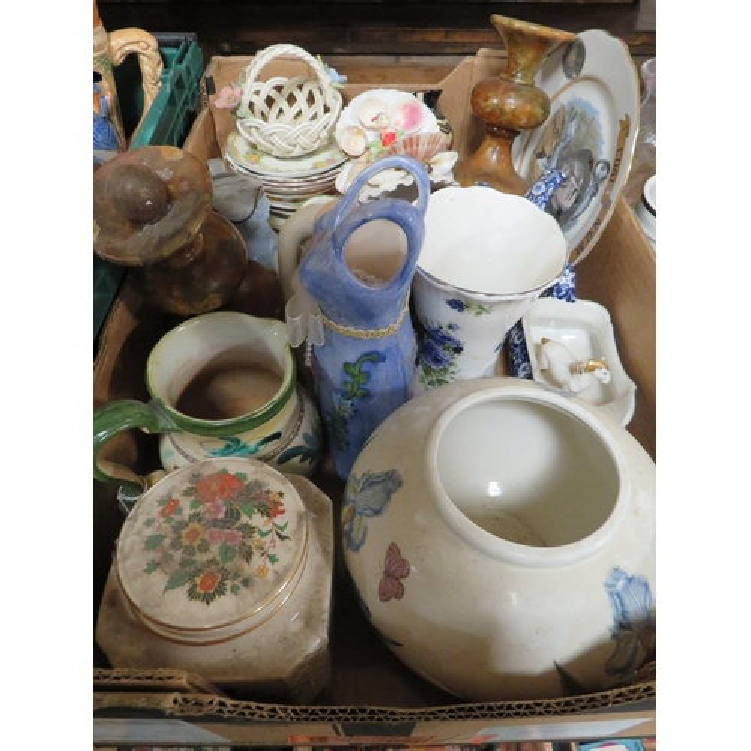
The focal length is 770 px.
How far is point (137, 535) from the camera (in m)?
0.516
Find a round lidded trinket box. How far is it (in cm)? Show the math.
Position in the image: (226, 582)
Edge pixels: (126, 521), (328, 642)
Span in pixels = sqrt((328 - 126)^2 + (642 - 521)^2) = 235 px
Real span ≈ 15.3 cm
Distance from the camera = focal length * real span / span in pixels = 770 * 15.3 / 235 = 50.1 cm
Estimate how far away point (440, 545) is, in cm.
44.9
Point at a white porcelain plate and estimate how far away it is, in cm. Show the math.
Position in the image: (586, 134)
Edge pixels: (574, 263), (595, 29)
Span in pixels = sqrt((595 - 574)^2 + (263 - 29)^2) = 235 px
Real span ≈ 22.2 cm
Distance from the camera = focal length * real span / span in pixels = 770 * 22.2 / 235 = 72.7 cm
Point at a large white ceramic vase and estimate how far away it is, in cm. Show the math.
Position in the image: (506, 542)
Edge pixels: (398, 410), (621, 681)
Span in pixels = sqrt((621 - 398)^2 + (681 - 410)^2) = 351 px
Real span ≈ 21.1 cm
Distance from the camera = focal length * real span / span in pixels = 770 * 21.1 / 351 = 46.3 cm
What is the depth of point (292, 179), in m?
0.755
